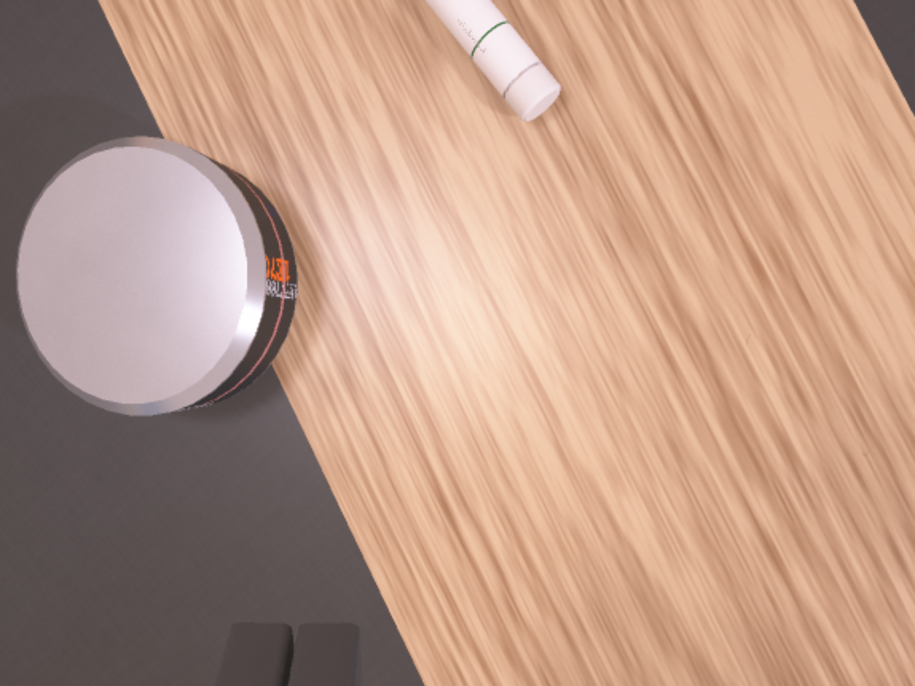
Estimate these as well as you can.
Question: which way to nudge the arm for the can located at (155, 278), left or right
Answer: left

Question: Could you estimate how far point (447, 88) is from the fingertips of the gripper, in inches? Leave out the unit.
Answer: 7.5

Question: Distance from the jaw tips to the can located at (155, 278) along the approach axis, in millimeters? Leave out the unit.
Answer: 139

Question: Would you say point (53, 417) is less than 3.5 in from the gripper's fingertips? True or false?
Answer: false

